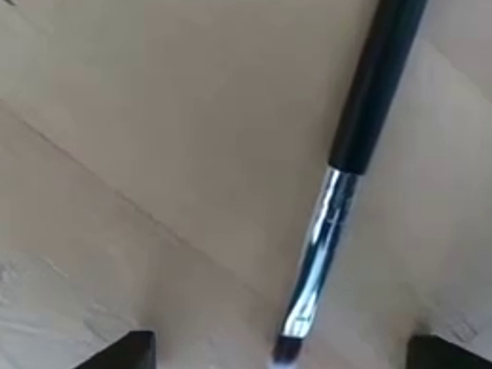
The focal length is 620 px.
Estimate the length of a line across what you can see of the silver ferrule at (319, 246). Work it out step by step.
Real size: about 3.1 cm
Edge pixels: (290, 338), (344, 171)
Size in pixels = sqrt((344 - 290)^2 + (338 - 171)^2) = 176 px
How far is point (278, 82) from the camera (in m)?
0.092
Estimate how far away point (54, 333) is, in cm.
11.1
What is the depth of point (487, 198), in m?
0.098
